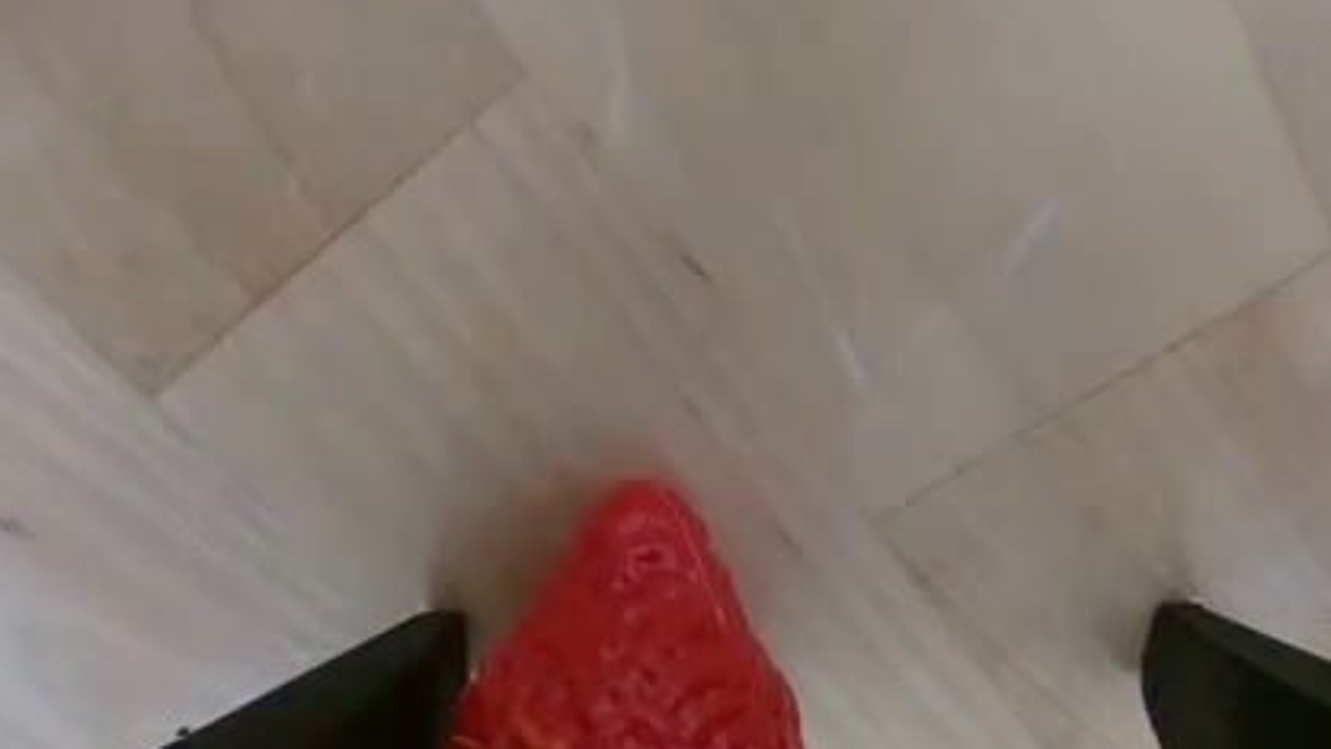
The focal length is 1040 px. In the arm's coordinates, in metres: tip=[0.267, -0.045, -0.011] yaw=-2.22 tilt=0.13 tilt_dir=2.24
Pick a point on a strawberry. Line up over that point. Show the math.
Strawberry: at (625, 705)
Where the gripper would land: (804, 650)
Error right in the picture ≈ -0.016 m
Error up in the picture ≈ 0.009 m (measured parallel to the ground, though from here the point appears below the landing spot)
Picture right, in the arm's axes = (cos(yaw), sin(yaw)) = (cos(-2.22), sin(-2.22)) = (-0.605, -0.797)
Picture up, in the arm's axes = (-sin(yaw), cos(yaw)) = (0.797, -0.605)
Move = error right × picture right + error up × picture up = -0.016 × (-0.605, -0.797) + 0.009 × (0.797, -0.605) = (0.017, 0.007) m
Target = tip + move = (0.267, -0.045) + (0.017, 0.007) = (0.284, -0.038) m
Distance to move = √(0.017² + 0.007²) = 0.018 m
Lined up already (within 0.02 m)? 0.018 < 0.02, so yes
